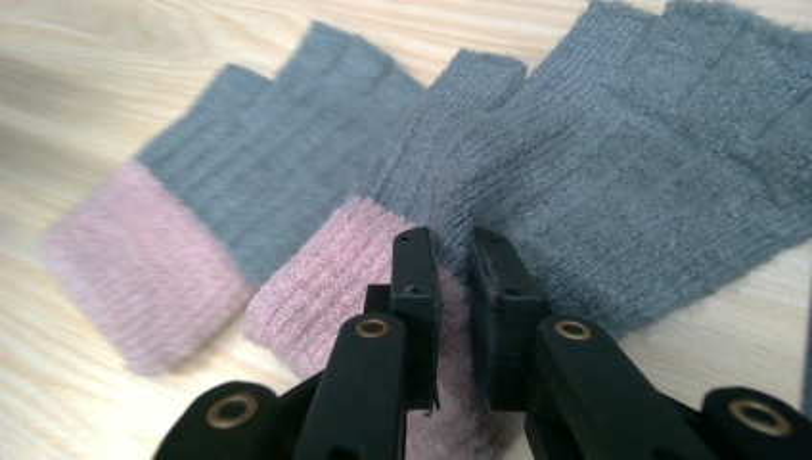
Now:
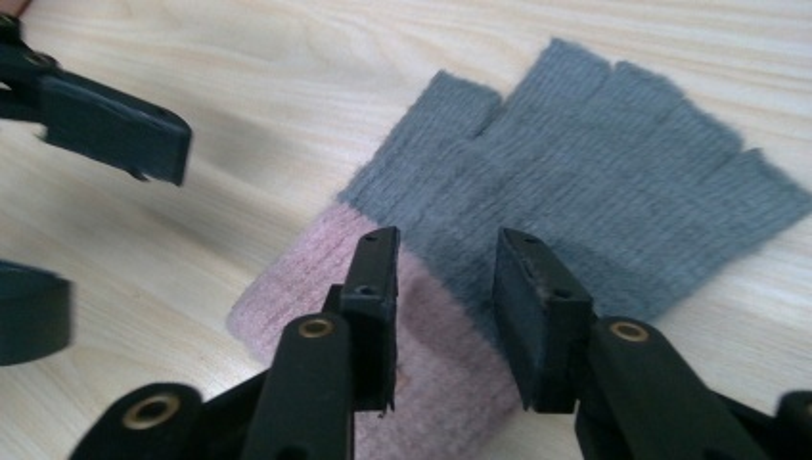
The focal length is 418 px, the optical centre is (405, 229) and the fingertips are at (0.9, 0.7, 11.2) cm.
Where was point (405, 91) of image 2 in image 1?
[210, 59]
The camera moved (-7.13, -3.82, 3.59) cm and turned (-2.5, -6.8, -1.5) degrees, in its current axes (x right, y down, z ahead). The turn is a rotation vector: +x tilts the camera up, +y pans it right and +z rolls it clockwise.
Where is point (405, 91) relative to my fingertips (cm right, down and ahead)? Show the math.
In image 1: (210, 59)
Lens distortion: small
Corrected for the turn = (210, 59) rotated by (2.5, 6.8, 1.5) degrees = (269, 41)
Parallax in x = 269 - 405 = -136 px
Pixels from centre = 269 - 405 = -136 px
Depth = (focal length * move right - pixels from centre * move ahead) / parallax = (418 * (-7.13) - (-136) * 3.59) / (-136) = (-2980.34 - (-488.24)) / (-136) = -2492.1 / (-136) = 18.3 cm
Right of the camera = (x - centre x) * depth / focal length = (405 - 405) * 18.3 / 418 = 0.0 cm
Down from the camera = (y - centre y) * depth / focal length = (91 - 229) * 18.3 / 418 = -6.0 cm
Offset = (right, down, depth) - fingertips = (0.0, -6.0, 18.3) - (0.9, 0.7, 11.2) = (-0.9, -6.7, 7.1) cm
Would the fingertips close on that exact spot? no
